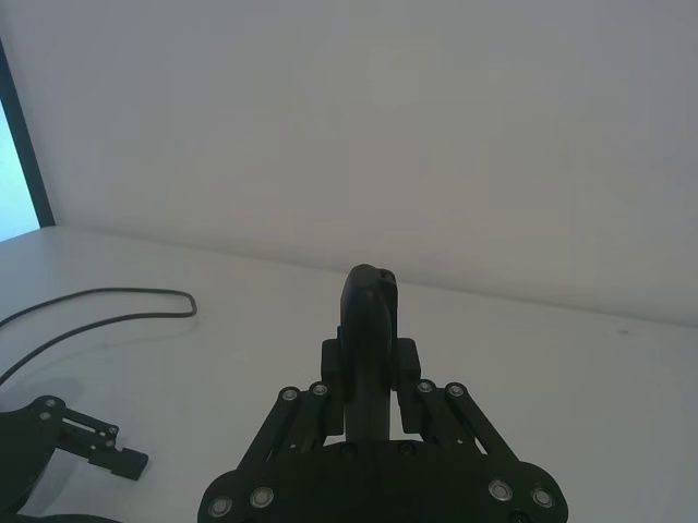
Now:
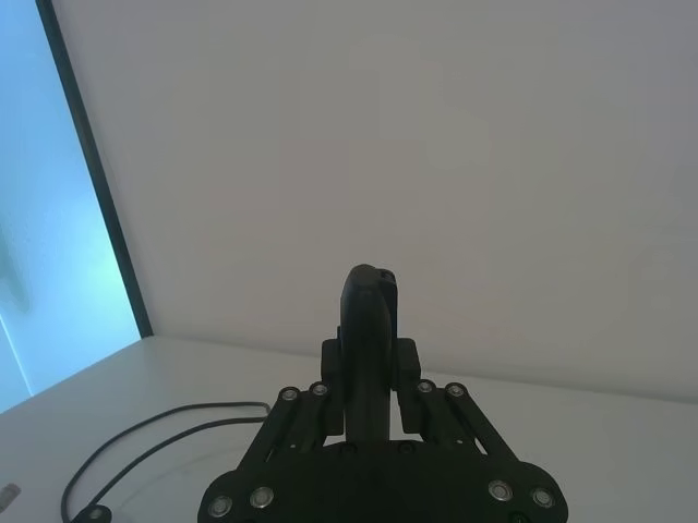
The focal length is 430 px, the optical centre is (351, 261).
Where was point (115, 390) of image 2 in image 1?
[13, 273]
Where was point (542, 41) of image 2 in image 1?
out of view
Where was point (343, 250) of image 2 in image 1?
[277, 147]
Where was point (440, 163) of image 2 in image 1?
[385, 67]
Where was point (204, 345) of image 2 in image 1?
[118, 237]
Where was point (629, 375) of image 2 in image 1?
[522, 286]
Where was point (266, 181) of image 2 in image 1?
[200, 62]
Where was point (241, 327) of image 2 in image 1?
[160, 221]
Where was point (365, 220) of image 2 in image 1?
[304, 118]
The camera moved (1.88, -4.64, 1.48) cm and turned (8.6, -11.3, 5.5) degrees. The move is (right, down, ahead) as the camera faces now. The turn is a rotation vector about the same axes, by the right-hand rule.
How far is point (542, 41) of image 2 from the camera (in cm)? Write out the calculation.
In image 1: out of view, so can't triangulate
Estimated depth ≈ 43.6 cm
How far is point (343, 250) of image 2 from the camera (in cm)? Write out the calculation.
In image 1: (277, 147)
Lens distortion: small
Without the rotation = (277, 147) rotated by (-8.6, 11.3, -5.5) degrees = (356, 218)
Shift in y = 218 - 250 = -32 px
Pixels from centre = 218 - 261 = -43 px
Depth = (focal length · move down - pixels from centre · move ahead) / shift = (430 · (-4.64) - (-43) · 1.48) / (-32) = (-1995.2 - (-63.64)) / (-32) = -1931.56 / (-32) = 60.4 cm
